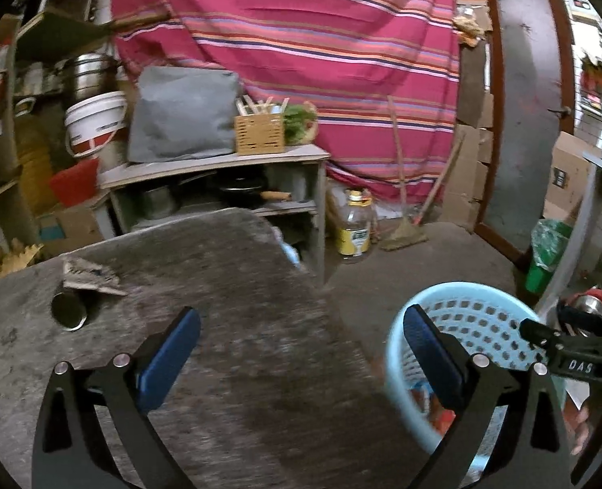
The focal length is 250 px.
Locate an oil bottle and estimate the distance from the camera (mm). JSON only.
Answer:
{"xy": [354, 228], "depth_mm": 1114}

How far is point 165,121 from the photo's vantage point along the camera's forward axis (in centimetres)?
68.5

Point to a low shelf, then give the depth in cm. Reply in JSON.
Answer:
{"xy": [219, 166], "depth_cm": 70.2}

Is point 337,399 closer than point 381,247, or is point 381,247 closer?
point 337,399

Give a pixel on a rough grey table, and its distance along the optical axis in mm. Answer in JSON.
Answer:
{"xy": [239, 305], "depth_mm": 278}

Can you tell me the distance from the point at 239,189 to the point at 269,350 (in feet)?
2.140

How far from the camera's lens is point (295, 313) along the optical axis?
0.874ft

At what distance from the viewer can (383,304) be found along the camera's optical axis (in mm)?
958

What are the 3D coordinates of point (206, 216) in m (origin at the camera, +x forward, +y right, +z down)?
(0.468, -0.186, -0.054)

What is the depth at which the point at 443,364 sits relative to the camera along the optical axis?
69mm

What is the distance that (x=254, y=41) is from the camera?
2.599ft

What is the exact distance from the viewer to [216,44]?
77.4 cm

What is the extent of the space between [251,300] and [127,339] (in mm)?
164

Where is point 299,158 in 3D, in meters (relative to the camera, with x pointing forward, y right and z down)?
(0.740, -0.005, -0.264)

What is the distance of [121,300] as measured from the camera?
0.907 feet

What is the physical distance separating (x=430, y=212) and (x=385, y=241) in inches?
18.92

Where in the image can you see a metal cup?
(70,309)

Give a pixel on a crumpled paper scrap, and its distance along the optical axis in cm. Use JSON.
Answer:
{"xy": [90, 274], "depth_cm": 25.9}

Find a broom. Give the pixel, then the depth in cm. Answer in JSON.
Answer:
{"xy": [405, 232], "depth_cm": 130.4}

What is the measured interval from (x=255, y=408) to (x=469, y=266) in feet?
4.456

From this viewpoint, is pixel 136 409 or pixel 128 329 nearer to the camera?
pixel 136 409

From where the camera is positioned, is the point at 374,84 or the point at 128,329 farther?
the point at 374,84

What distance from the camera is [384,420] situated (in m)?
0.156
